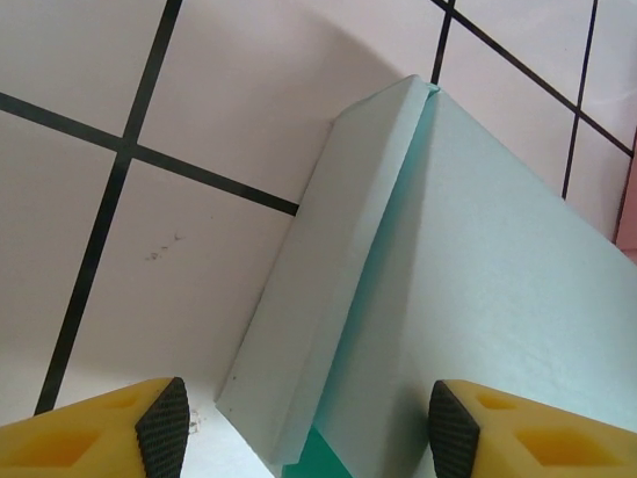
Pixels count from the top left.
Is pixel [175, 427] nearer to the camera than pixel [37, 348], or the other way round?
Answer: Pixel [175, 427]
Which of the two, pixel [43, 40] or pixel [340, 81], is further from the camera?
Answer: Pixel [340, 81]
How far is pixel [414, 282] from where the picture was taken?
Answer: 10.4 cm
